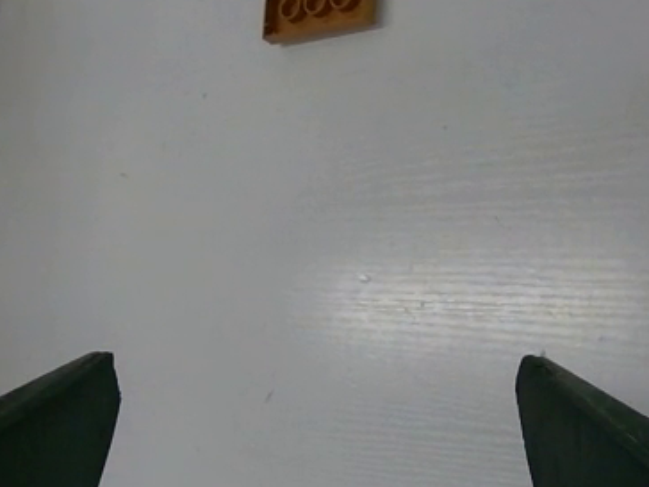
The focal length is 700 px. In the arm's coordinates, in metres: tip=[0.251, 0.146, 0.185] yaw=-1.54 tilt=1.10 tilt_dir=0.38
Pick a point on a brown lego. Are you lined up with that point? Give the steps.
Brown lego: pixel (332, 0)
Going straight down, the gripper lands at: (560, 371)
Gap right in the picture ≈ -0.102 m
Gap up in the picture ≈ 0.185 m
Picture right, in the arm's axes = (cos(yaw), sin(yaw)) = (cos(-1.54), sin(-1.54)) = (0.031, -1.000)
Picture up, in the arm's axes = (-sin(yaw), cos(yaw)) = (1.000, 0.031)
Move = gap right · picture right + gap up · picture up = -0.102 · (0.031, -1.000) + 0.185 · (1.000, 0.031) = (0.182, 0.108) m
Goal = tip + move = (0.251, 0.146) + (0.182, 0.108) = (0.433, 0.254) m
Distance to move = √(0.182² + 0.108²) = 0.212 m
Lined up (within 0.02 m)? 0.212 ≥ 0.02, so no
